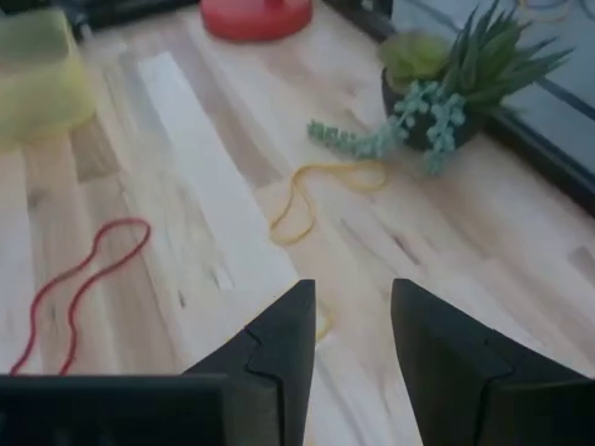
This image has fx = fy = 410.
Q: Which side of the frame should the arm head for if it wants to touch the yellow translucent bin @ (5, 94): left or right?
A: left
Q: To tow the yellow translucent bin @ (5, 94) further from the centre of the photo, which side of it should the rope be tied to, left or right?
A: left
